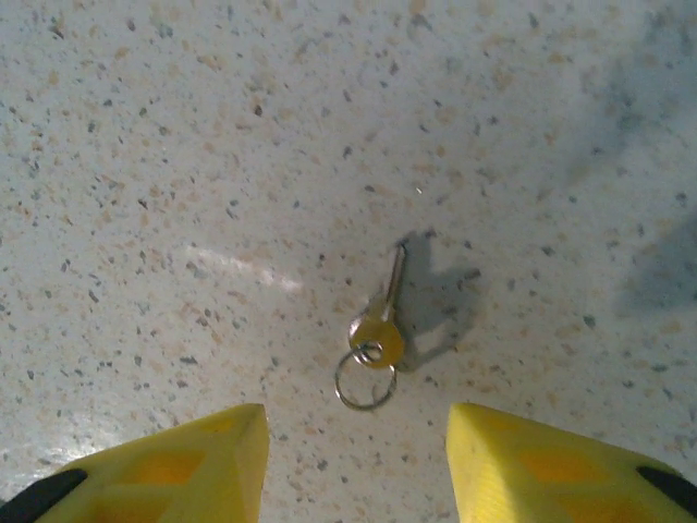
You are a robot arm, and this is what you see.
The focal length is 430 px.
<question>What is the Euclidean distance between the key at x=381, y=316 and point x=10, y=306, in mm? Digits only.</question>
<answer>120</answer>
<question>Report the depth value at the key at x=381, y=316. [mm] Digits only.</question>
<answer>100</answer>
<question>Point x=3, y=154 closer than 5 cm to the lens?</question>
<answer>No</answer>
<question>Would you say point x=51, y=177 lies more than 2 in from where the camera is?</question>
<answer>Yes</answer>
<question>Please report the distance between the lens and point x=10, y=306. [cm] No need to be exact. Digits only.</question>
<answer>13</answer>
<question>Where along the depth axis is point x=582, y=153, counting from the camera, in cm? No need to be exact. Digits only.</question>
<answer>8</answer>
